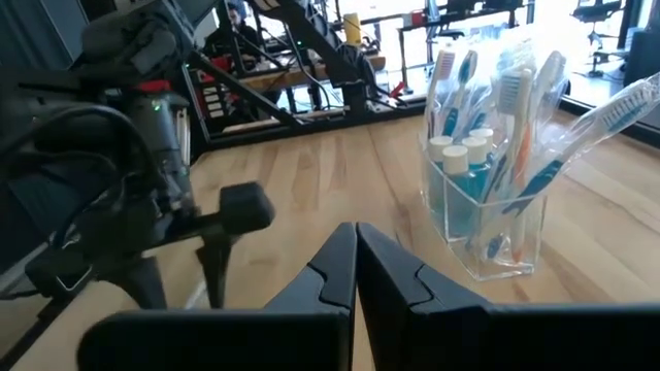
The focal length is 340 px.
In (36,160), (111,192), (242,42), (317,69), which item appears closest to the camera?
(36,160)

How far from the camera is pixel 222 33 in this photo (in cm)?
168.0

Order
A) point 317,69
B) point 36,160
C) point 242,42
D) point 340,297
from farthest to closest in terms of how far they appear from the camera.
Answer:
1. point 242,42
2. point 317,69
3. point 36,160
4. point 340,297

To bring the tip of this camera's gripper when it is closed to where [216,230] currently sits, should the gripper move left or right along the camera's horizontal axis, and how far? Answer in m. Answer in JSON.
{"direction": "left", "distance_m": 0.105}

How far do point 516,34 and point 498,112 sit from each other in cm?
6.4

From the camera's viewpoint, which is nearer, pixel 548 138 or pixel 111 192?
pixel 548 138

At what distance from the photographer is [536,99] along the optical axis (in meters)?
0.26

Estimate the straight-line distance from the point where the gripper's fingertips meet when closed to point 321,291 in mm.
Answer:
48

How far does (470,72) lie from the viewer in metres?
0.28

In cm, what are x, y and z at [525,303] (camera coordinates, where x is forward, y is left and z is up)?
(26.0, -15.5, -9.6)

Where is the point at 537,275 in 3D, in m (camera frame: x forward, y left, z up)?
(0.284, -0.180, -0.081)

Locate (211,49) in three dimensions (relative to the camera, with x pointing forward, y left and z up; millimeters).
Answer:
(1743, 607, 690)

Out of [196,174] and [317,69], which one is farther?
[317,69]

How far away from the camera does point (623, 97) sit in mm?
189

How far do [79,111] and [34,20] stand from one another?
312.6cm

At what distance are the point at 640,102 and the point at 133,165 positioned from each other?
0.34 meters

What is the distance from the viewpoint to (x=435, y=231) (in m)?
0.36

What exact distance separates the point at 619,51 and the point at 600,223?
4.04 meters

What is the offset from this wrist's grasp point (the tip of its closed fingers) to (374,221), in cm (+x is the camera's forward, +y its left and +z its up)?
(29.1, -4.5, -2.8)

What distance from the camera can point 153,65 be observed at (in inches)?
10.70

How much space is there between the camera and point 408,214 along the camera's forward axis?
399 millimetres

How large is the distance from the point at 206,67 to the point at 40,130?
19.18 inches

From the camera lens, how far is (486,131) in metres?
0.31

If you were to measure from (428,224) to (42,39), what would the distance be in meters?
3.23

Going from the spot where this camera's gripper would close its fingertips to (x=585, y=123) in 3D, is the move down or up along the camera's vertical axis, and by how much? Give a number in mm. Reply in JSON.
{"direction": "up", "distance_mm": 56}

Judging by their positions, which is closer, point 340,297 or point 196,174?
point 340,297

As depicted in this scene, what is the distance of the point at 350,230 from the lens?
9.8 cm
